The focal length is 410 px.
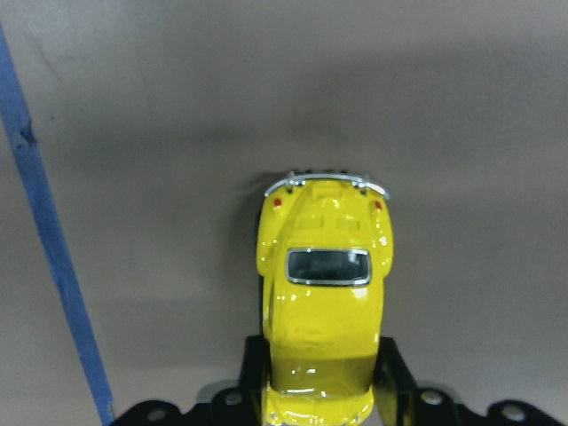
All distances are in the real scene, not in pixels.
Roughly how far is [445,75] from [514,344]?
0.388 feet

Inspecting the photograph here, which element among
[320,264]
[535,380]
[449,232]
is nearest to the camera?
[320,264]

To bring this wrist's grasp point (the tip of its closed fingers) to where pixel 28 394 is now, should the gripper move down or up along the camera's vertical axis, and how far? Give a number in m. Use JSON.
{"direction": "down", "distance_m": 0.032}

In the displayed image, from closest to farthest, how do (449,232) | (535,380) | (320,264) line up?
(320,264) → (449,232) → (535,380)

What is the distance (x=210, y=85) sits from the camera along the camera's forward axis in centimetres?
13.9

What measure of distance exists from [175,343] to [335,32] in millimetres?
144

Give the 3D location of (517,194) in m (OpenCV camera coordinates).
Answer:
(0.083, -0.006, 0.148)

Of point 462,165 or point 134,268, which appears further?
point 134,268

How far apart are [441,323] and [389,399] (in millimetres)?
57

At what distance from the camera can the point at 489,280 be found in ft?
0.533

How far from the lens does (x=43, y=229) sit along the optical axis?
164 mm

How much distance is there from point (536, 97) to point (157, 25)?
0.126m

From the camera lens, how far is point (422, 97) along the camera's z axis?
13.6 cm

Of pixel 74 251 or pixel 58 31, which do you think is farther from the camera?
pixel 74 251

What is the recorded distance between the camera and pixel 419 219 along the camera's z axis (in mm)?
154

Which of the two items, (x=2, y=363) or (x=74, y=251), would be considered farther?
(x=2, y=363)

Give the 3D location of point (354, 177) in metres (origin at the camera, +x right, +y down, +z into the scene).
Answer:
(0.023, -0.012, 0.144)

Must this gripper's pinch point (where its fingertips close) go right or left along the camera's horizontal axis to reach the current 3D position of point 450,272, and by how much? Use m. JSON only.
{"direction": "right", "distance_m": 0.052}

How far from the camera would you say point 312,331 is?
13.3cm

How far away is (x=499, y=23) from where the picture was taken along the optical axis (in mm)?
126

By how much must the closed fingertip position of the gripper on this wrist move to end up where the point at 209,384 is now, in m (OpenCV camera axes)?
(-0.049, 0.023, 0.033)

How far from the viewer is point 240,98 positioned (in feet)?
0.458

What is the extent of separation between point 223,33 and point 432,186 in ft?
0.293

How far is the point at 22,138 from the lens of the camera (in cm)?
15.0

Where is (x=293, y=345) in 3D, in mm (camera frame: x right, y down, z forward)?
(2, 43, 134)

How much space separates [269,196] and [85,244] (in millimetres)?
81

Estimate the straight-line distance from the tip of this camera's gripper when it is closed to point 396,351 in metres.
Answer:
0.033
